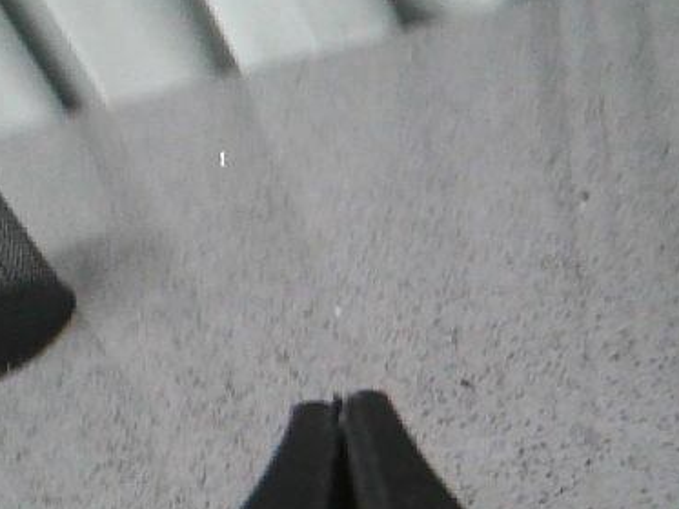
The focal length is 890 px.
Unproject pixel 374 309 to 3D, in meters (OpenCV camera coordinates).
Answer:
(0.015, 0.024, 0.392)

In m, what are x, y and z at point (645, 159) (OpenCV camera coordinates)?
(0.141, -0.044, 0.411)

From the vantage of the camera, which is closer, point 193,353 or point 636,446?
point 636,446

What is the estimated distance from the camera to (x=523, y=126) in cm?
47.0

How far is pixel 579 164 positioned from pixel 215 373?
0.20m

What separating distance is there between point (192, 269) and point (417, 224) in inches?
4.85

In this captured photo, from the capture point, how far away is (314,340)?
0.39m

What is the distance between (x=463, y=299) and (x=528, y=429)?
79mm

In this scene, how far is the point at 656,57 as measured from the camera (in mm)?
481

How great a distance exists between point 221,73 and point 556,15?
0.26 m

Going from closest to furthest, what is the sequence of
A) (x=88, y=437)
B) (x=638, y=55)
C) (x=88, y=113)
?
1. (x=88, y=437)
2. (x=638, y=55)
3. (x=88, y=113)

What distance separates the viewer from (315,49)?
647 millimetres

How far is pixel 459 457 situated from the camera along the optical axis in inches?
12.31

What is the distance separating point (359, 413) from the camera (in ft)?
0.35

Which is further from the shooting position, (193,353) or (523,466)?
(193,353)

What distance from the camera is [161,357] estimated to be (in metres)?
0.42

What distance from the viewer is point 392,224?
43.9 centimetres

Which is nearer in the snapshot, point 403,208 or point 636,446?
point 636,446

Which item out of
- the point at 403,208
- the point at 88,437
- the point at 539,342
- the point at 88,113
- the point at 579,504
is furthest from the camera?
the point at 88,113

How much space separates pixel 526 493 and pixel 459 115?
26.2 cm

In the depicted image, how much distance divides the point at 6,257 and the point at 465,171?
9.08 inches

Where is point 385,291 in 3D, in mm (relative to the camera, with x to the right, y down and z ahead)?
(20, 17, 399)

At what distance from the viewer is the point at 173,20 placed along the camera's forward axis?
2.179 feet
